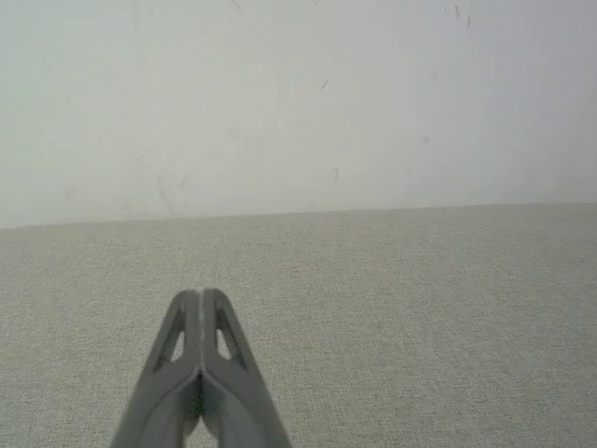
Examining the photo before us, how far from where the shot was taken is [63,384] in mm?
275

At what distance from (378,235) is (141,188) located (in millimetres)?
374

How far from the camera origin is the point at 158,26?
0.559 m

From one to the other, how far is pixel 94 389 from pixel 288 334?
0.139m

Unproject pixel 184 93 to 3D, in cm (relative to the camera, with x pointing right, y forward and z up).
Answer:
(-15.7, 60.4, 18.2)

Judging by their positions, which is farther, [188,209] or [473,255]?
[188,209]

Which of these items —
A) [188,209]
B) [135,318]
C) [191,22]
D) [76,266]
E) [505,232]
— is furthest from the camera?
[188,209]

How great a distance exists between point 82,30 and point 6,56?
0.113 m

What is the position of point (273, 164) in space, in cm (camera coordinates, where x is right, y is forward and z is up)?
(-3.8, 67.6, 8.9)

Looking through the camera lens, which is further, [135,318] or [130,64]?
[130,64]

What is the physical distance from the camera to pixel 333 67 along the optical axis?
2.039 ft

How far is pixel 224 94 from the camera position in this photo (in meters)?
0.613

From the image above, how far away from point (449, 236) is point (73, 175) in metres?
0.520

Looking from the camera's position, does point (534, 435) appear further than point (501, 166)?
No

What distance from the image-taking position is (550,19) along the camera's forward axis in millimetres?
638

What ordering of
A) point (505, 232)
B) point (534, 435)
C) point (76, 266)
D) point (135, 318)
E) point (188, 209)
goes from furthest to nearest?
point (188, 209)
point (505, 232)
point (76, 266)
point (135, 318)
point (534, 435)

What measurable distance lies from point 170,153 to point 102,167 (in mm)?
106

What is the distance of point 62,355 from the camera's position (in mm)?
297

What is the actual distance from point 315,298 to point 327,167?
357 mm

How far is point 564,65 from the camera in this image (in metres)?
0.672

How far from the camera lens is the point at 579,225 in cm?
51.9

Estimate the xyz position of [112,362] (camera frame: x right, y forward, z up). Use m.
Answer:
(-0.129, 0.292, -0.098)

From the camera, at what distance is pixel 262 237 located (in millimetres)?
463
